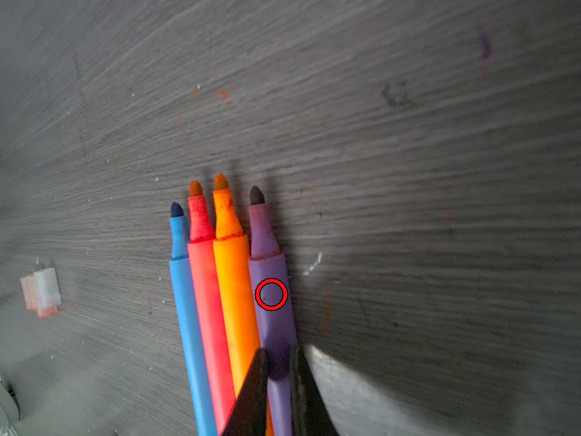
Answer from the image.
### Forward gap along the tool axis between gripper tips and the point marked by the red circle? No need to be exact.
1 centimetre

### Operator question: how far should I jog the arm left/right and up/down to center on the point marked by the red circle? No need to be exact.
left: 0 centimetres, up: 2 centimetres

